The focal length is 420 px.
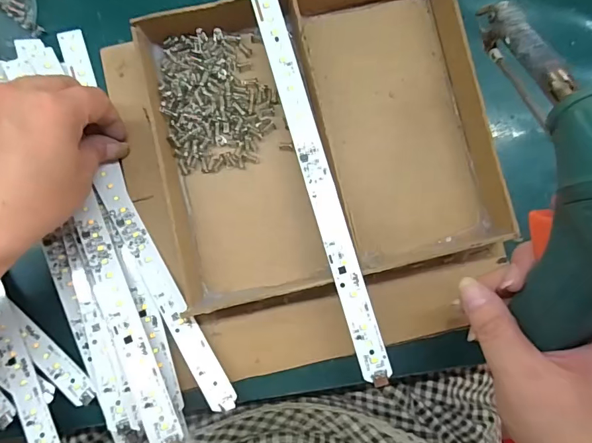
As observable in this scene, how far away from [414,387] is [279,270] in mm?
195

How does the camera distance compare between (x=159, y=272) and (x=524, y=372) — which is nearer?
(x=524, y=372)

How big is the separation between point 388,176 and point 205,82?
0.151 m

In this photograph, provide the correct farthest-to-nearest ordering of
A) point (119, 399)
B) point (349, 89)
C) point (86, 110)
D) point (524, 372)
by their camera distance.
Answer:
point (349, 89), point (119, 399), point (86, 110), point (524, 372)

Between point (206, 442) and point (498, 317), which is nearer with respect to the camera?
point (498, 317)

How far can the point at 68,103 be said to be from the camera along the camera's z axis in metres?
0.233

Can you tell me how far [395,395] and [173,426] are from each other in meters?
0.213

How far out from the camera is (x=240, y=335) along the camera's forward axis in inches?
11.54

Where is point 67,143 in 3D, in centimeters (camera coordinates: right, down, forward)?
(-12.8, -4.4, 23.4)

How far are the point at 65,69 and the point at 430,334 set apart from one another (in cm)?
33.1

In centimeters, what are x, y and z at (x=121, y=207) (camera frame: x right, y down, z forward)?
(-12.4, -1.0, 29.7)

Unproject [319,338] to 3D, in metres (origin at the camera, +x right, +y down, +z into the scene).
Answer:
(0.017, 0.083, 0.297)

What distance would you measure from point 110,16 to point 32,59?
0.219 feet

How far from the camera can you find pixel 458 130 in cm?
31.0

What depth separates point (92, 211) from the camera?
288 millimetres

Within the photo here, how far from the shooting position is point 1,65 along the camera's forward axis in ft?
1.007

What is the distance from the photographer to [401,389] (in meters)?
0.380

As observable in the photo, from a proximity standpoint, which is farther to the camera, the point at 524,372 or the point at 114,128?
the point at 114,128

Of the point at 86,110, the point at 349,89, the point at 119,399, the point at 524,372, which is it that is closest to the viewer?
the point at 524,372

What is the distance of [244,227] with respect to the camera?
0.306m

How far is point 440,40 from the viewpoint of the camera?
12.55 inches

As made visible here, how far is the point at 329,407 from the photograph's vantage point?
0.347 metres

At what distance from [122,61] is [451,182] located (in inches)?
10.35
